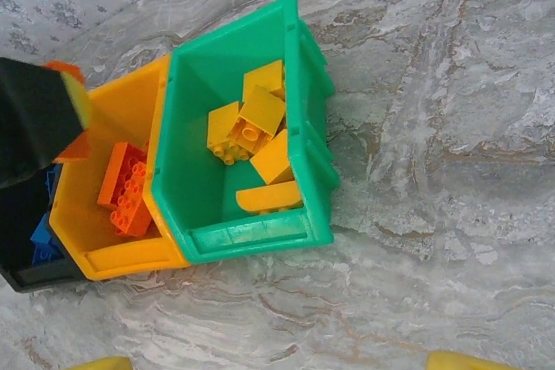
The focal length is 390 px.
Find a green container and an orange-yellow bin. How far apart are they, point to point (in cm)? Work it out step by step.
Green container: pixel (195, 187), depth ≈ 31.7 cm
Orange-yellow bin: pixel (128, 104), depth ≈ 38.4 cm
Offset in the image plane ≈ 12.0 cm
Depth offset = 38.4 - 31.7 = 6.7 cm
Total distance = √(offset in the image plane² + depth offset²) = √(12.0² + 6.7²) = 13.7 cm
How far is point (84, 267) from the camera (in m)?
0.35
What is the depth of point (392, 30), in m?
0.33
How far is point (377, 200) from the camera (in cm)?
28.4
